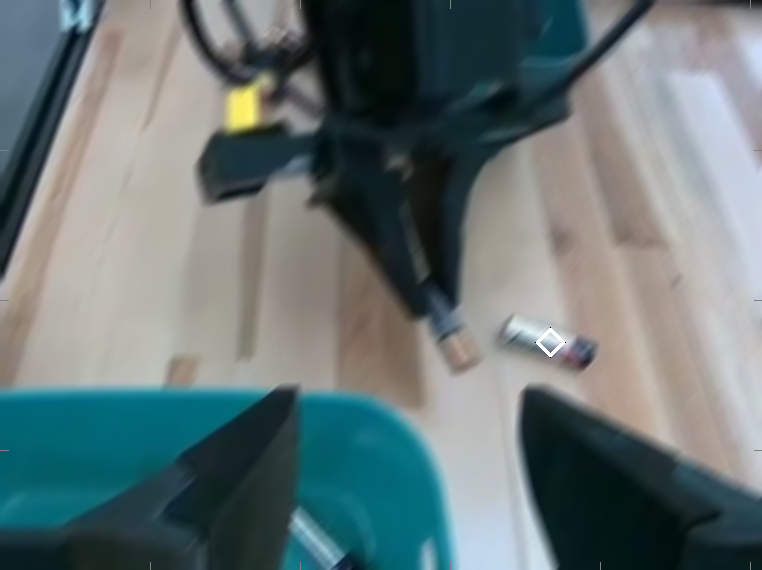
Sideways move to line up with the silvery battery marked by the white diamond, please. 3.8 inches to the right.
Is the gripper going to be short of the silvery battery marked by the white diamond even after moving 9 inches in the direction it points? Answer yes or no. No.
